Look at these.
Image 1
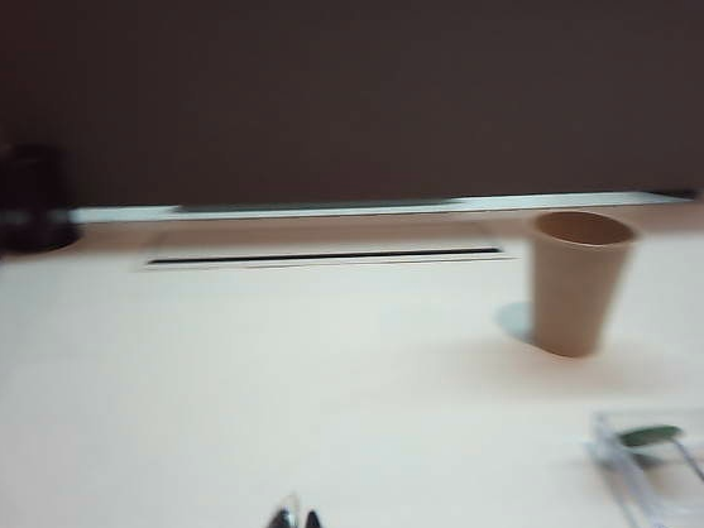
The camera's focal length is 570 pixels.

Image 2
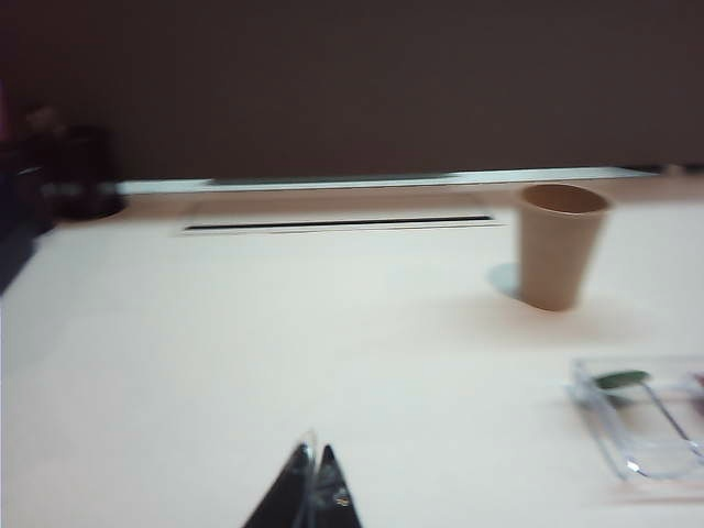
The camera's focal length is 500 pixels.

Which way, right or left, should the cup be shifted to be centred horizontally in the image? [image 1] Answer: Left.
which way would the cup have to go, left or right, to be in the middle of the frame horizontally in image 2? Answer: Left.
